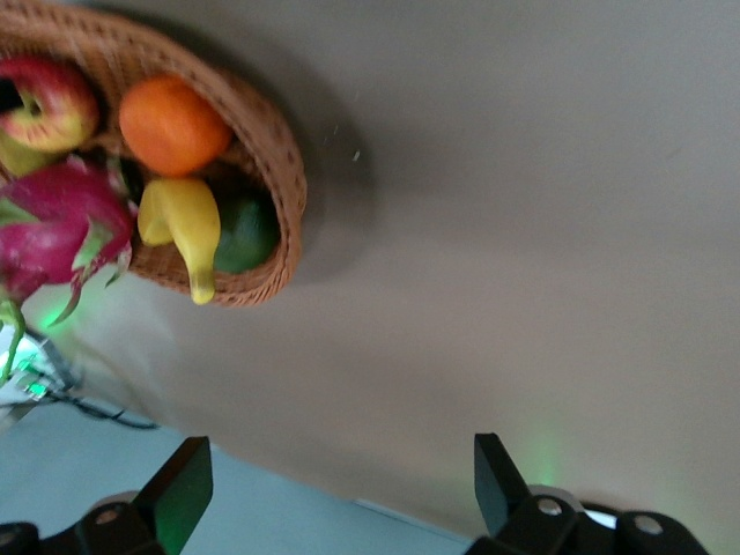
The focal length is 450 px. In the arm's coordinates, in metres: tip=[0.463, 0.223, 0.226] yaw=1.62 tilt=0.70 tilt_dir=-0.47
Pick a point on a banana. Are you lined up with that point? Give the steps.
Banana: pixel (178, 211)
Where the gripper would land if lowered straight down: (475, 169)
Gap right in the image: about -0.187 m
Gap up in the image: about -0.017 m
Image right, in the arm's axes = (cos(yaw), sin(yaw)) = (cos(1.62), sin(1.62)) = (-0.049, 0.999)
Image up, in the arm's axes = (-sin(yaw), cos(yaw)) = (-0.999, -0.049)
Move = gap right * image right + gap up * image up = -0.187 * (-0.049, 0.999) + (-0.017) * (-0.999, -0.049) = (0.026, -0.186) m
New position = tip + move = (0.463, 0.223) + (0.026, -0.186) = (0.489, 0.037) m
Distance to move = sqrt(0.026^2 + (-0.186)^2) = 0.188 m
Lined up (within 0.02 m)? 0.188 >= 0.02, so no
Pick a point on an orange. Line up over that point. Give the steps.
Orange: pixel (176, 133)
Where the gripper would land if lowered straight down: (475, 169)
Gap right in the image: about -0.192 m
Gap up in the image: about 0.030 m
Image right, in the arm's axes = (cos(yaw), sin(yaw)) = (cos(1.62), sin(1.62)) = (-0.049, 0.999)
Image up, in the arm's axes = (-sin(yaw), cos(yaw)) = (-0.999, -0.049)
Move = gap right * image right + gap up * image up = -0.192 * (-0.049, 0.999) + 0.030 * (-0.999, -0.049) = (-0.021, -0.193) m
New position = tip + move = (0.463, 0.223) + (-0.021, -0.193) = (0.442, 0.030) m
Distance to move = sqrt((-0.021)^2 + (-0.193)^2) = 0.194 m
Already lined up (within 0.02 m)? 0.194 >= 0.02, so no
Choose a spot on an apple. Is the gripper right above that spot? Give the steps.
Apple: pixel (58, 118)
Where the gripper would land if lowered straight down: (475, 169)
Gap right in the image: about -0.334 m
Gap up in the image: about 0.016 m
Image right, in the arm's axes = (cos(yaw), sin(yaw)) = (cos(1.62), sin(1.62)) = (-0.049, 0.999)
Image up, in the arm's axes = (-sin(yaw), cos(yaw)) = (-0.999, -0.049)
Move = gap right * image right + gap up * image up = -0.334 * (-0.049, 0.999) + 0.016 * (-0.999, -0.049) = (0.000, -0.334) m
New position = tip + move = (0.463, 0.223) + (0.000, -0.334) = (0.463, -0.111) m
Distance to move = sqrt(0.000^2 + (-0.334)^2) = 0.334 m
Lined up (within 0.02 m)? 0.334 >= 0.02, so no
